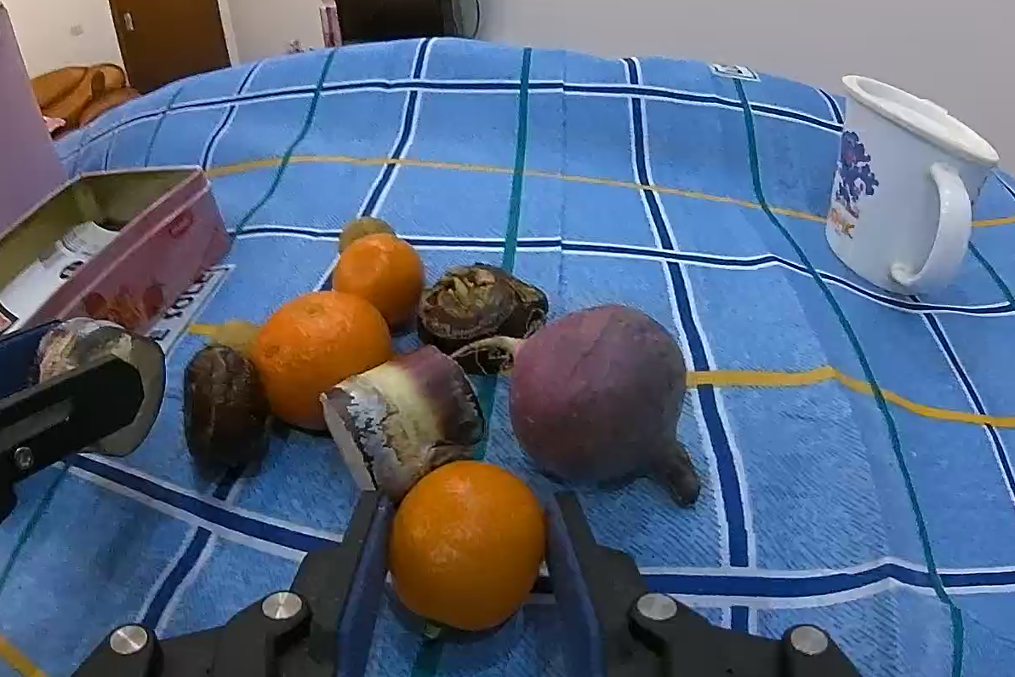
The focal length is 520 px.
1. Would you mind estimating how wide the orange @ (x=469, y=531) is? [cm] Answer in JSON.
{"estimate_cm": 3.4}
